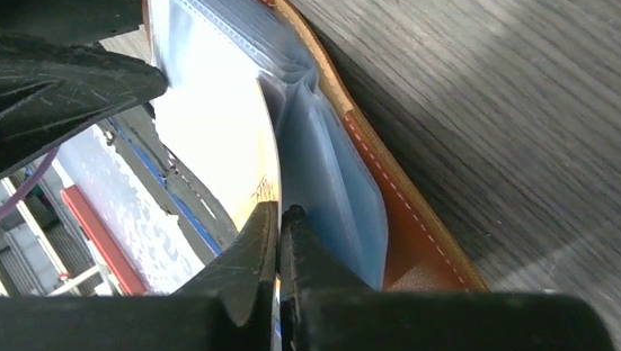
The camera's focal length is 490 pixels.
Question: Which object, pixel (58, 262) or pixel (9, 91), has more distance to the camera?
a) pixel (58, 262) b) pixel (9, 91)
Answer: a) pixel (58, 262)

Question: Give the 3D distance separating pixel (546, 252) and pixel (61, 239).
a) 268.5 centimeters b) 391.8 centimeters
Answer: b) 391.8 centimeters

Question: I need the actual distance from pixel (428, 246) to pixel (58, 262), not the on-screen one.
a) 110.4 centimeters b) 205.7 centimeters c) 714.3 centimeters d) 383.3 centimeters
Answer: d) 383.3 centimeters

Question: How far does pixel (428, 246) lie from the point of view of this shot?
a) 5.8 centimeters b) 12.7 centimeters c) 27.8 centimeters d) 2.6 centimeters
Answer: b) 12.7 centimeters

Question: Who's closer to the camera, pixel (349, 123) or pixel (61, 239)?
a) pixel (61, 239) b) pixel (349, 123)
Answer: b) pixel (349, 123)

